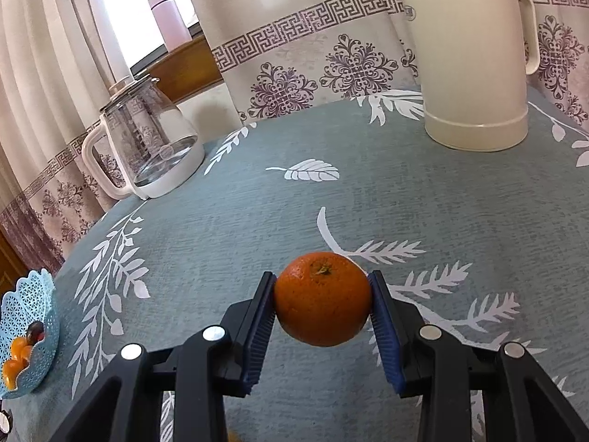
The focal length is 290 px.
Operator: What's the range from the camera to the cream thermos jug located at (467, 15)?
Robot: 7.1 in
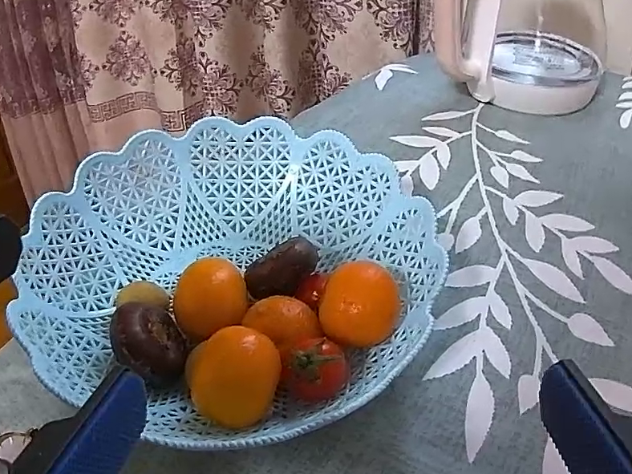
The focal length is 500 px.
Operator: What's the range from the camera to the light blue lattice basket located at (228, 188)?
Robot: 12.3 in
